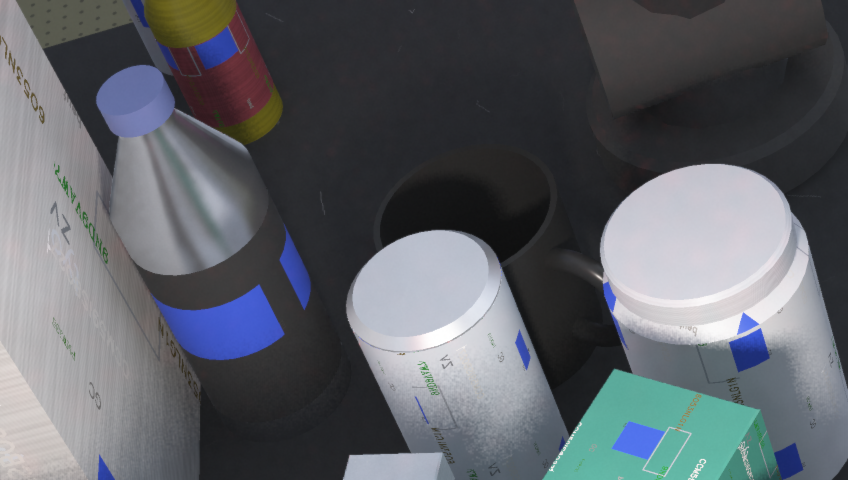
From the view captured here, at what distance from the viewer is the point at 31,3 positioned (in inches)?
109.34

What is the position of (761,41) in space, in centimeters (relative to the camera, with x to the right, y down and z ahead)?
(15.1, -8.9, 107.3)

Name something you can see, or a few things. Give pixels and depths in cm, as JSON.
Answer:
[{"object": "jar", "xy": [730, 306], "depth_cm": 91.0}]

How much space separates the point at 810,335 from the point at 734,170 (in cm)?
7.1

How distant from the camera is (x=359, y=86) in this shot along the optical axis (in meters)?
1.268

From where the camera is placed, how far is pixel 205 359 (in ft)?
3.526

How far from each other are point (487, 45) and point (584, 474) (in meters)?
0.463

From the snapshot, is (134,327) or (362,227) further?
(362,227)

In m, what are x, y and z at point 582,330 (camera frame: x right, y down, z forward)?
(0.070, 0.040, 1.068)

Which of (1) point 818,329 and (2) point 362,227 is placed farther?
(2) point 362,227

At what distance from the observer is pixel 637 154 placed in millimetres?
1119

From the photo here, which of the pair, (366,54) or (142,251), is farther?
(366,54)

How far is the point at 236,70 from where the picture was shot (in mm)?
1233

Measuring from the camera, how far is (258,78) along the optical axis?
1.247 m

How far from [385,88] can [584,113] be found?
11.8cm

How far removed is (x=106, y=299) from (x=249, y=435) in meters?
0.113

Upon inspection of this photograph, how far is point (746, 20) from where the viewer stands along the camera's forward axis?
1.063 meters

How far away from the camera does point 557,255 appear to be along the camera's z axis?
103.5 cm
